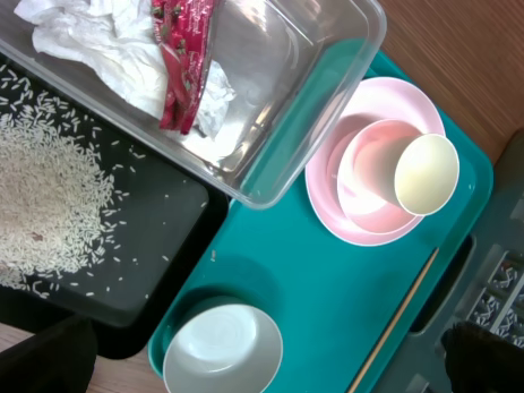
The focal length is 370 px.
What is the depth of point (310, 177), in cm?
39.0
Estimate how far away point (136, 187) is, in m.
0.344
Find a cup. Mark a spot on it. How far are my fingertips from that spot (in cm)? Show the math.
Where the fingertips would meet: pixel (269, 335), depth ≈ 9.5 cm
Cup: pixel (405, 168), depth ≈ 33.4 cm
Forward = object depth - fingertip depth = 33.4 - 9.5 = 23.9 cm
Right of the fingertips ≈ 12.2 cm
Down from the fingertips ≈ -6.7 cm
Straight-line distance = √(forward² + right² + down²) = √(23.9² + 12.2² + (-6.7)²) = 27.7 cm
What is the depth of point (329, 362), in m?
0.469
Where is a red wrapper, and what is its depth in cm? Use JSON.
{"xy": [182, 16], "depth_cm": 28.1}
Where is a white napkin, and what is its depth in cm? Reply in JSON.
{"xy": [94, 33], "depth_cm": 27.6}
